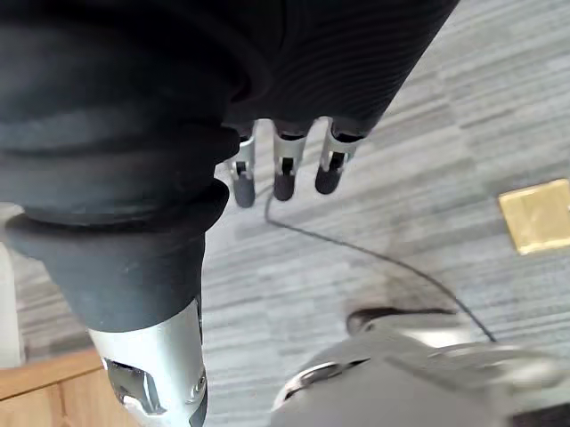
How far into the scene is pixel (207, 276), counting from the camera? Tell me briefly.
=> About 64.9 centimetres from the camera.
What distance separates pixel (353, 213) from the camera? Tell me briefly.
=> I'd estimate 55.8 centimetres.
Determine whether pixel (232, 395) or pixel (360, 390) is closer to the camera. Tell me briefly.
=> The nearer one is pixel (360, 390).
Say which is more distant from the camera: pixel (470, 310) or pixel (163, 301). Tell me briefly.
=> Pixel (470, 310) is deeper.
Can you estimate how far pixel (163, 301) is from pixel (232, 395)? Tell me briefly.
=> About 64.6 centimetres.
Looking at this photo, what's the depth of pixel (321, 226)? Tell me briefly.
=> 57.6 centimetres.
